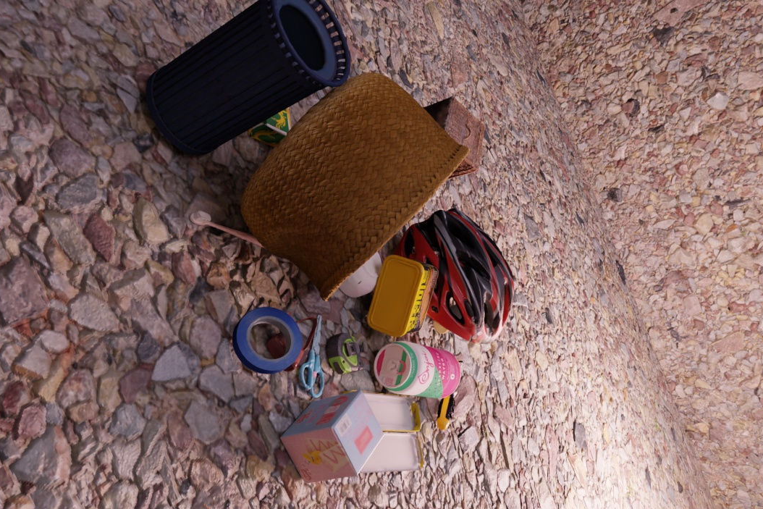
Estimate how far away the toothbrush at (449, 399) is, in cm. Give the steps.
Edge pixels: (459, 362), (445, 430)
Physical size across the line of sight ≈ 13.4 cm
Size in pixels = √((459 − 445)² + (430 − 362)²) = 69 px
Focal length ≈ 660 px
Distance from the camera = focal length × physical size ÷ size in pixels = 660 × 13.4 ÷ 69 = 128.2 cm
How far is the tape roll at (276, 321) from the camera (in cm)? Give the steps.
Edge pixels: (232, 340), (302, 340)
Physical size across the line of sight ≈ 9.4 cm
Size in pixels = 302 − 232 = 70 px
Distance from the camera = focal length × physical size ÷ size in pixels = 660 × 9.4 ÷ 70 = 88.6 cm
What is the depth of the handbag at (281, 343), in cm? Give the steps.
Edge pixels: (268, 349), (321, 316)
Physical size across the line of sight ≈ 9.2 cm
Size in pixels = √((321 − 268)² + (349 − 316)²) = 62 px
Distance from the camera = focal length × physical size ÷ size in pixels = 660 × 9.2 ÷ 62 = 97.9 cm
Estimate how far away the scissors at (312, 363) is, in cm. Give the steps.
Edge pixels: (315, 316), (319, 397)
Physical size across the line of sight ≈ 12.4 cm
Size in pixels = √((319 − 315)² + (397 − 316)²) = 81 px
Distance from the camera = focal length × physical size ÷ size in pixels = 660 × 12.4 ÷ 81 = 101.0 cm
